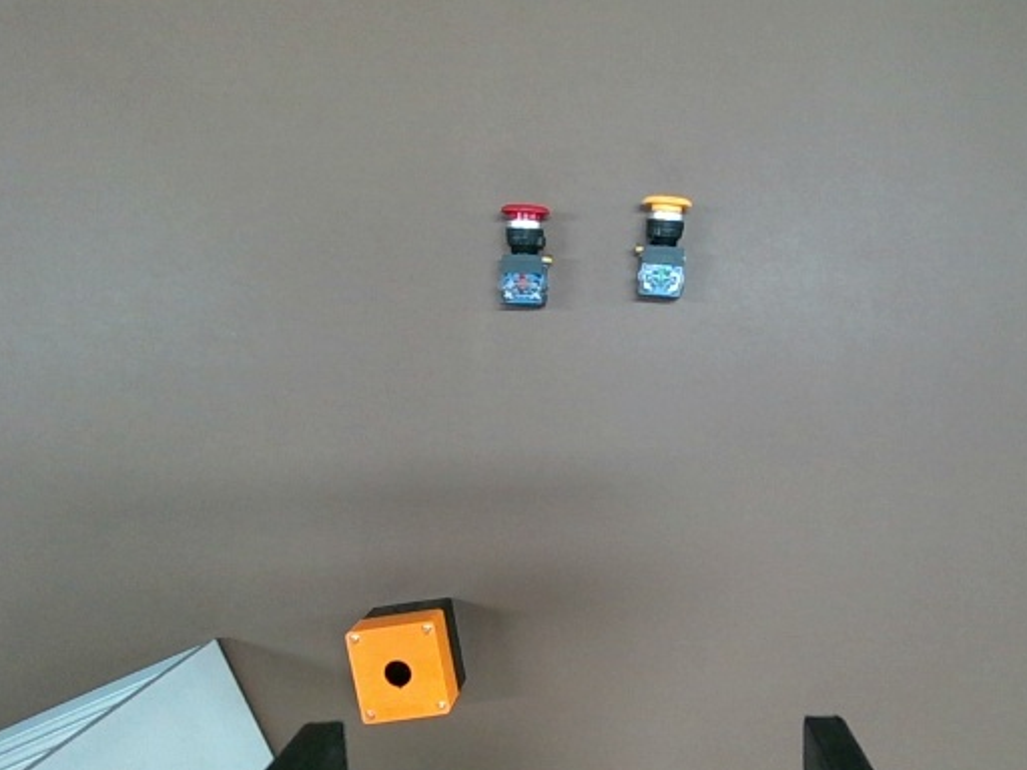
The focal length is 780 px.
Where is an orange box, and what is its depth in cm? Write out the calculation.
Position in the image: (406, 648)
Opposite edges: (352, 671), (459, 653)
Size in pixels = √((459 − 352)² + (671 − 653)²) = 109 px
True size ≈ 8.4 cm
Distance from the camera = focal length × true size / size in pixels = 780 × 8.4 / 109 = 60.1 cm
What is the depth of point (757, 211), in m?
0.62
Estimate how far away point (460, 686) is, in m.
0.66
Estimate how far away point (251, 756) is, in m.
0.65
